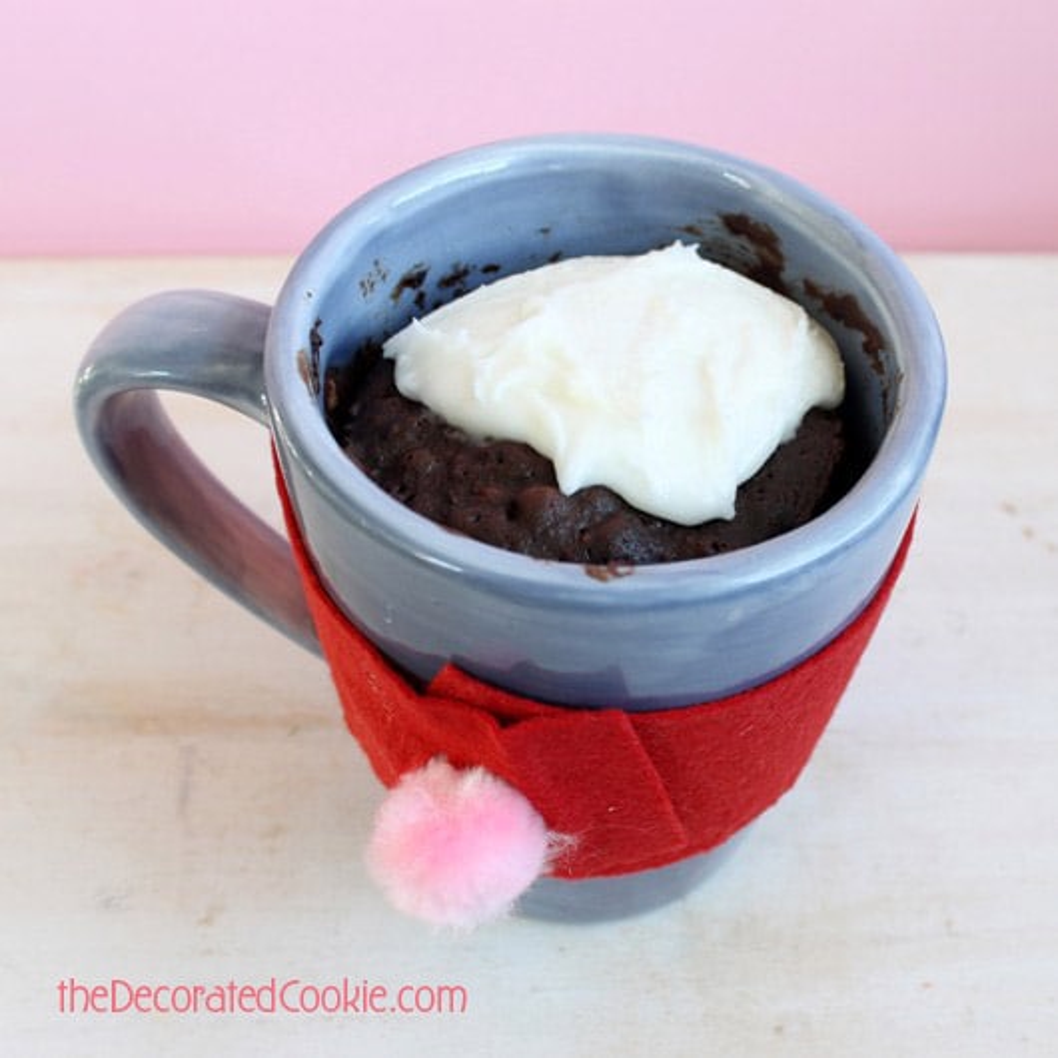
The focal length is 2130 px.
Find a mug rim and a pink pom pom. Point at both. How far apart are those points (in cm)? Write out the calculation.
Mug rim: at (571, 577), depth: about 27.1 cm
Pink pom pom: at (456, 845), depth: about 29.4 cm
Difference across the image: about 4.1 cm
Depth difference = 29.4 - 27.1 = 2.3 cm
Straight-line distance = sqrt(difference across the image^2 + depth difference^2) = sqrt(4.1^2 + 2.3^2) = 4.7 cm
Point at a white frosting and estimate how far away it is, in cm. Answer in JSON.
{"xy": [629, 376], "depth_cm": 30.8}
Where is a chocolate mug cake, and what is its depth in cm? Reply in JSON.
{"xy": [553, 512], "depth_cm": 29.7}
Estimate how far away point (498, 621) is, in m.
0.277
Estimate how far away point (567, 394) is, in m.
0.306
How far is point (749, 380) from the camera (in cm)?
30.9
